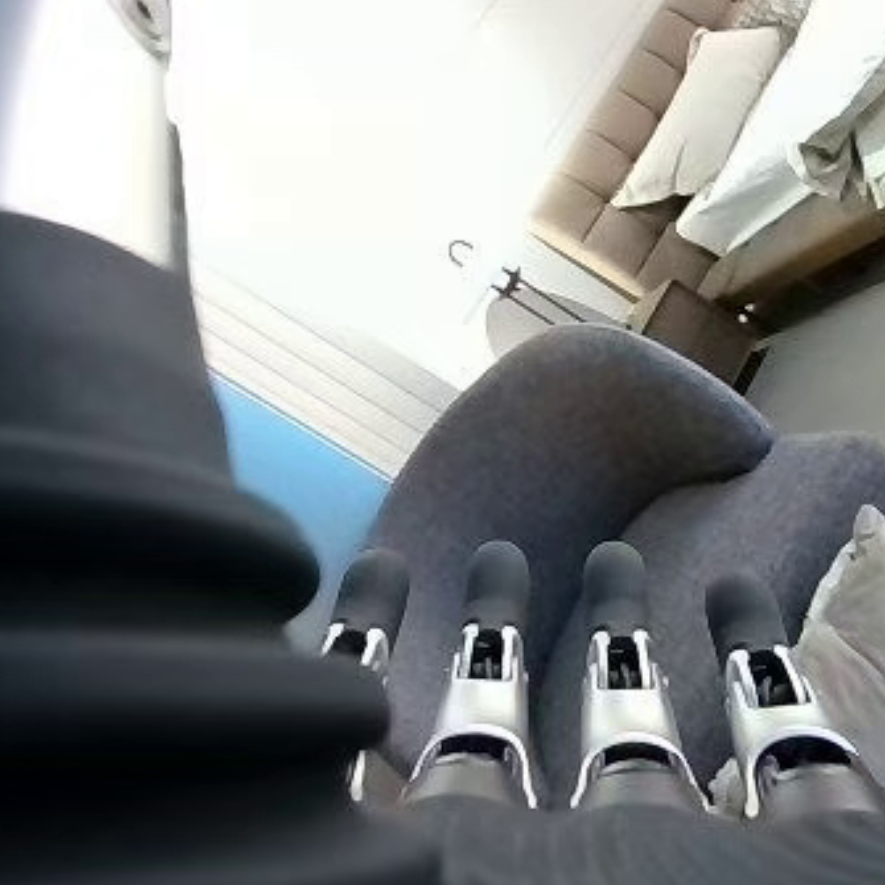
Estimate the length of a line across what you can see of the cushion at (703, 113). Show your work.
Real size ≈ 61.5 cm
Opposite edges: (661, 198), (745, 31)
Size in the image = √((745 − 661)² + (198 − 31)²) = 187 px
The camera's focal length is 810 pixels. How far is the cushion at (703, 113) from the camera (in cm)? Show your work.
Distance from the camera = focal length × real size / size in the image = 810 × 61.5 / 187 = 266.4 cm
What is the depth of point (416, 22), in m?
2.811
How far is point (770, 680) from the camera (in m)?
0.130
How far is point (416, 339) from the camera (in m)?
2.685
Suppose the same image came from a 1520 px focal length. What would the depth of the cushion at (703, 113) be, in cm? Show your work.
Distance from the camera = focal length × real size / size in the image = 1520 × 61.5 / 187 = 499.9 cm
